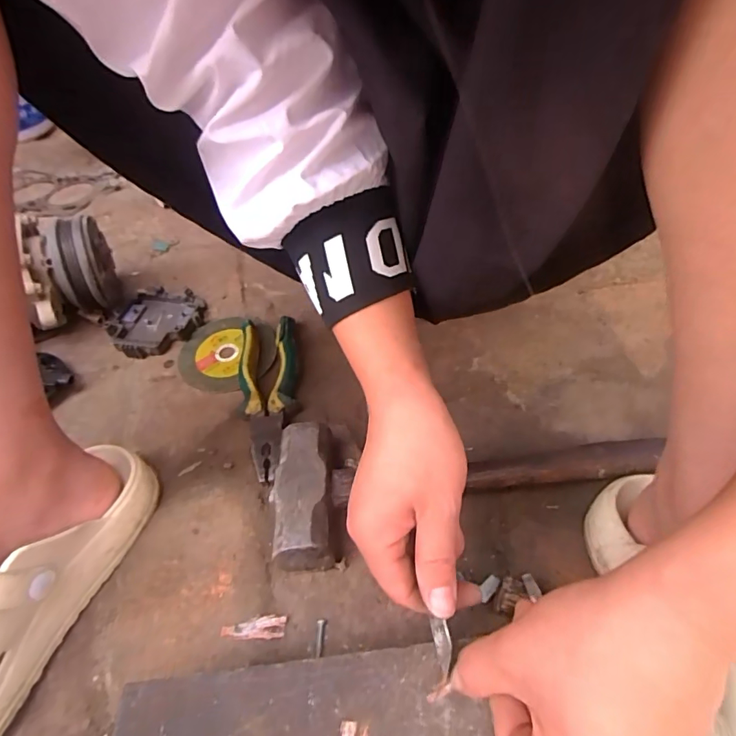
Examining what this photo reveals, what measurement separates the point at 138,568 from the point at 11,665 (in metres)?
0.087

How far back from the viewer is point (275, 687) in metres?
0.251

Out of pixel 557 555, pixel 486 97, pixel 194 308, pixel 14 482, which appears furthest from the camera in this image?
pixel 194 308

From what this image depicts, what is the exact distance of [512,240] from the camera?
0.246 m

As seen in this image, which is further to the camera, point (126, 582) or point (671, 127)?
point (126, 582)

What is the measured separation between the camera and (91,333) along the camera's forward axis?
547 millimetres

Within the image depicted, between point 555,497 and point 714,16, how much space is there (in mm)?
312

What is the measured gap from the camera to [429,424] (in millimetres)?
264

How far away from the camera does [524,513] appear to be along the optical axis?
0.376 metres

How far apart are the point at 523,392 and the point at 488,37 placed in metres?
0.315

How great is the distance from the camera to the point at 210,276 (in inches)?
23.53

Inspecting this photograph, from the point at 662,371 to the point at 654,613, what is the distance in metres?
0.345

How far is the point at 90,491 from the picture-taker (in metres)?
0.351

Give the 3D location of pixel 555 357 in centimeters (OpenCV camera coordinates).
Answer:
(18.4, -1.0, 47.8)

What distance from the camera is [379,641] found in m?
0.317

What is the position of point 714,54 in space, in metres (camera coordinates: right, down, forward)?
(0.112, -0.101, 0.157)

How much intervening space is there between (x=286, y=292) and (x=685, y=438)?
43.0cm

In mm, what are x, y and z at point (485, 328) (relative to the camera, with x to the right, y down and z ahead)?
(123, -42, 511)

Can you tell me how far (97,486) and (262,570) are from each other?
0.136 meters

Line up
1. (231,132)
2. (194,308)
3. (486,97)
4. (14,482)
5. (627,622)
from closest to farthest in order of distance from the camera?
(627,622), (486,97), (231,132), (14,482), (194,308)

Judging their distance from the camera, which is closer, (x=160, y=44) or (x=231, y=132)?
(x=160, y=44)

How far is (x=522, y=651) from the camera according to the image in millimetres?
199
